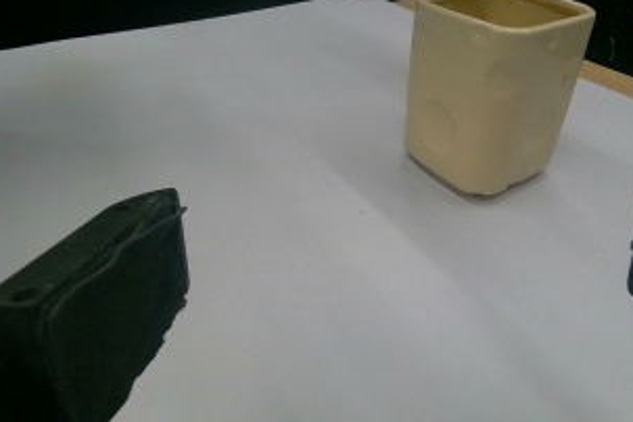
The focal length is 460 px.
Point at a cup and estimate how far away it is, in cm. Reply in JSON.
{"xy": [494, 92], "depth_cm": 23.8}
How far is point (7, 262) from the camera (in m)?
0.24
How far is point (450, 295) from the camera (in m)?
0.23
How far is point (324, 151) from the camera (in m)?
0.33
